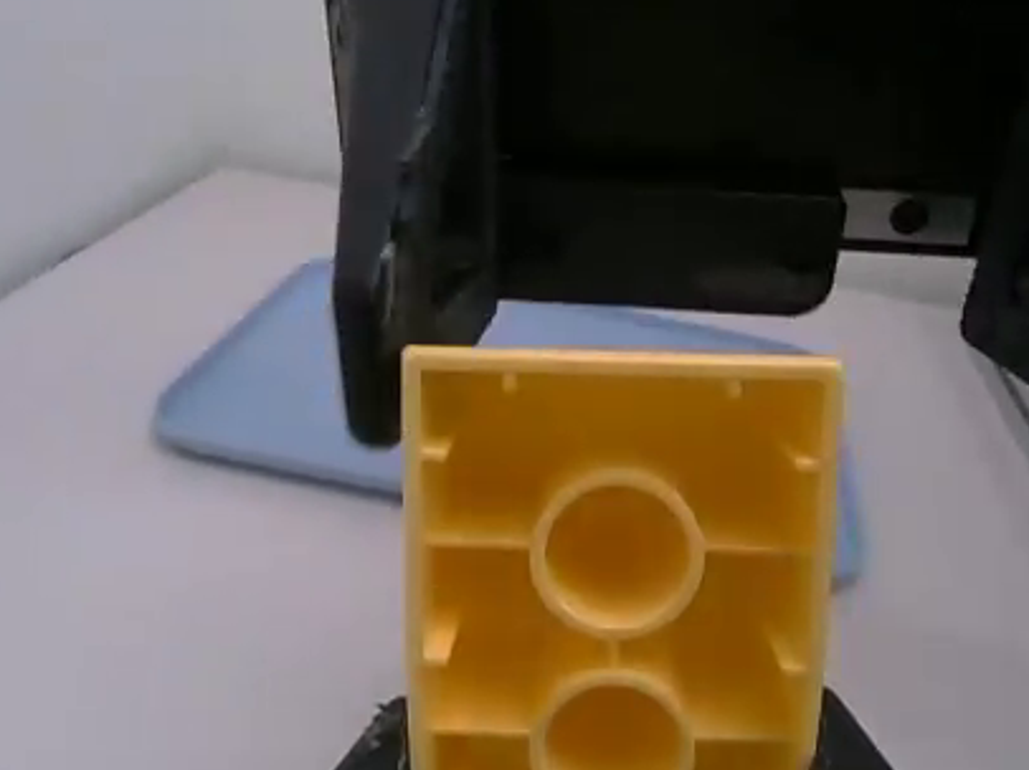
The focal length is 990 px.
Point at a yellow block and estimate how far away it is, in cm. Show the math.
Pixel: (614, 634)
Opposite edges: (407, 641), (825, 652)
Size in the image = √((825 − 407)² + (652 − 641)²) = 418 px
True size ≈ 3.2 cm
Depth = focal length × true size / size in the image = 990 × 3.2 / 418 = 7.6 cm
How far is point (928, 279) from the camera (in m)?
0.868
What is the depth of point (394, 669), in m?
0.399
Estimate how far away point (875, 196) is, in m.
0.152
